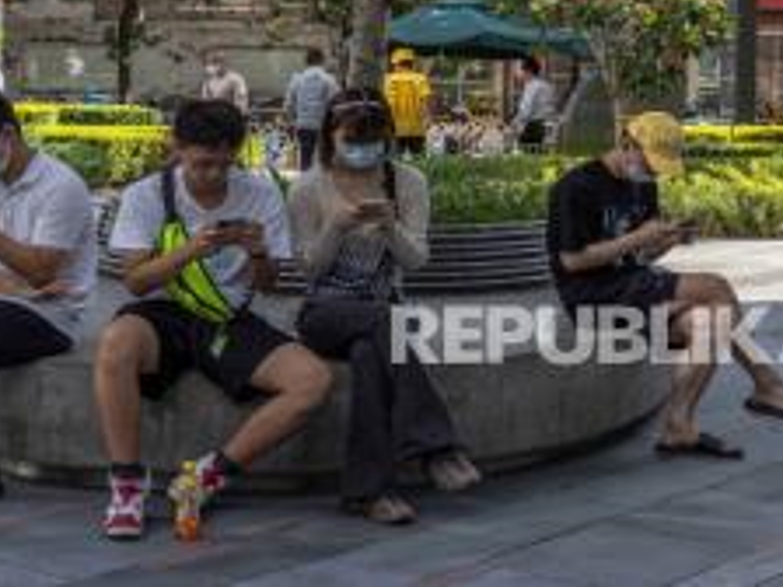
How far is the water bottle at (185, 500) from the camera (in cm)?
605.5
